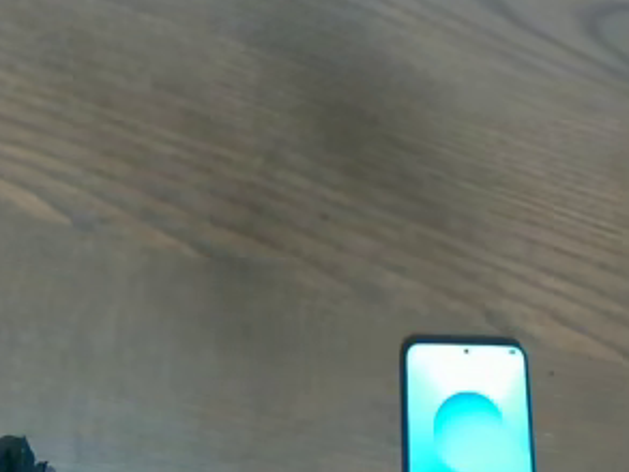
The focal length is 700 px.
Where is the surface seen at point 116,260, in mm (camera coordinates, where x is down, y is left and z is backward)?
(13, 105, -381)

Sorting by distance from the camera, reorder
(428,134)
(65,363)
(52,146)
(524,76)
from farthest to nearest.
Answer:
(524,76), (428,134), (52,146), (65,363)

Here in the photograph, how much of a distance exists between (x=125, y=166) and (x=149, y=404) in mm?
132

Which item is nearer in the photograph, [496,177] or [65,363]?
[65,363]

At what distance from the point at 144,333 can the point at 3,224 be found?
0.09m

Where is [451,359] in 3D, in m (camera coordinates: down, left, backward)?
(0.070, -0.079, -0.395)

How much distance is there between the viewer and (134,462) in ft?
1.16

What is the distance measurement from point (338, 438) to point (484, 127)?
21.9 cm

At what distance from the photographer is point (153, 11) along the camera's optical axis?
0.43 meters

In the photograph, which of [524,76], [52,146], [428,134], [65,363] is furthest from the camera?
[524,76]

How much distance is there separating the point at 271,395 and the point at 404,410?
0.243ft

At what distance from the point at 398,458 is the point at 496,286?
11.9 cm

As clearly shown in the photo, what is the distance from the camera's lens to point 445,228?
425 mm

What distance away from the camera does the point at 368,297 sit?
1.319 ft

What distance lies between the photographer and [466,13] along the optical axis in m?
0.48

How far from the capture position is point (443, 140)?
1.453ft

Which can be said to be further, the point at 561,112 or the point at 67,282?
the point at 561,112

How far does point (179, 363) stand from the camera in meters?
0.37

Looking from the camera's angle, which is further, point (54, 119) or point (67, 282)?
point (54, 119)

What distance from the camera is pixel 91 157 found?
396 millimetres

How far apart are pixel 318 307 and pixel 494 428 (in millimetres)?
119

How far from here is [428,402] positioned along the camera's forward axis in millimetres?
385

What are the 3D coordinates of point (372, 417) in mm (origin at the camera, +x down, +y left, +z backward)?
(99, -32, -382)
